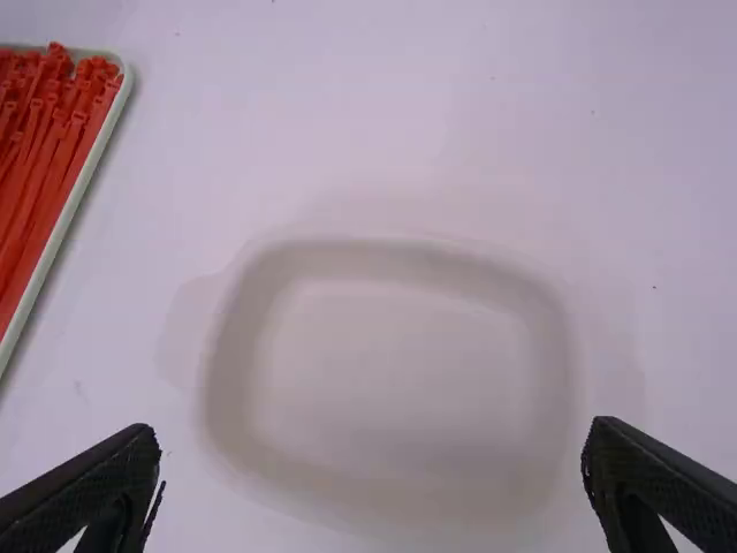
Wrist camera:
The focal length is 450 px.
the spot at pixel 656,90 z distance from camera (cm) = 30.6
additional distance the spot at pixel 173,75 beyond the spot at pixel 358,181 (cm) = 5.2
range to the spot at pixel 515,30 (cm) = 33.7
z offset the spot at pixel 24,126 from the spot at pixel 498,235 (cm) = 5.6
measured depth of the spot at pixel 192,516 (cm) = 24.3
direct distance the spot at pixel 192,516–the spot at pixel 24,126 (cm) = 30.9
